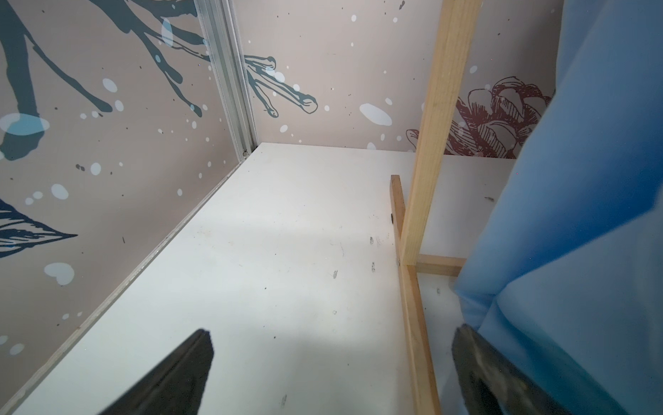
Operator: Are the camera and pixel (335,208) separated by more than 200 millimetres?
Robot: yep
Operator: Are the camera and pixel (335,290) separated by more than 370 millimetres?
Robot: nope
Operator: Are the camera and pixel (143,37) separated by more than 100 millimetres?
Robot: yep
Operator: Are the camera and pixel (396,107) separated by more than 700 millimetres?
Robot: nope
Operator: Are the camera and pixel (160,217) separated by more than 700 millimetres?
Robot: nope
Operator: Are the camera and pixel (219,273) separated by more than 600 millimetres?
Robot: nope
